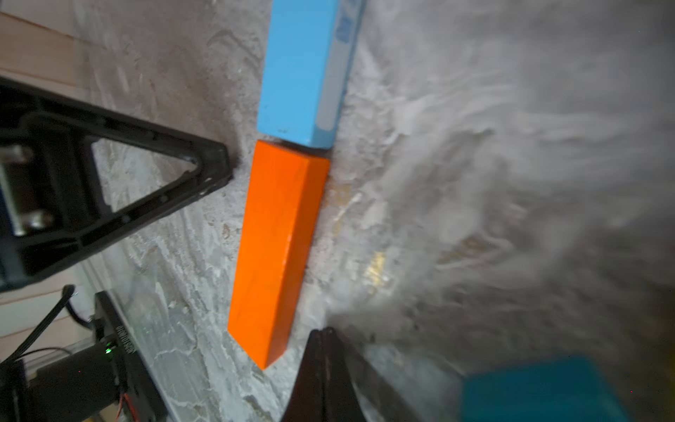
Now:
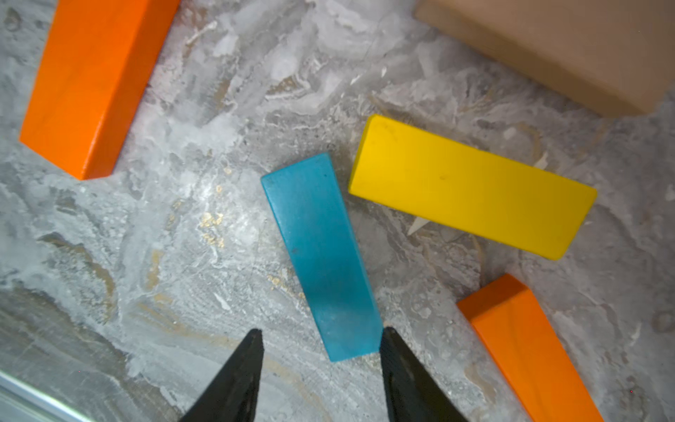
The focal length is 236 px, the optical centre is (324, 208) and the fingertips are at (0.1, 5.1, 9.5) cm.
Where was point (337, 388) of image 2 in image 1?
out of view
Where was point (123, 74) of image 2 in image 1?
[285, 273]
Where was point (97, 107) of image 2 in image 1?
[269, 305]
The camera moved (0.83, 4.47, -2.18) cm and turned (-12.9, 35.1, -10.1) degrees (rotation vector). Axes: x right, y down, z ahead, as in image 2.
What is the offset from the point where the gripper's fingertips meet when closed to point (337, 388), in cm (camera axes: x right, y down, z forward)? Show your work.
In image 1: out of view, so can't triangulate
Depth ~ 13.6 cm
Right of the camera ~ 0.8 cm
Down from the camera ~ 9.7 cm
Offset = (right, down, depth) - fingertips = (0.8, 9.7, 13.6) - (0.1, 5.1, 9.5) = (0.7, 4.6, 4.1) cm
Would the fingertips close on that exact spot? no
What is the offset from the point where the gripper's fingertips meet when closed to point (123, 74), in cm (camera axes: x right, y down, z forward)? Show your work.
In image 1: (285, 273)
Lens distortion: small, but non-square pixels can throw off triangulation
Depth ~ 8.9 cm
Right of the camera ~ -7.6 cm
Down from the camera ~ -4.7 cm
Offset = (right, down, depth) - fingertips = (-7.6, -4.7, 8.9) - (0.1, 5.1, 9.5) = (-7.7, -9.8, -0.6) cm
Would the fingertips close on that exact spot? no
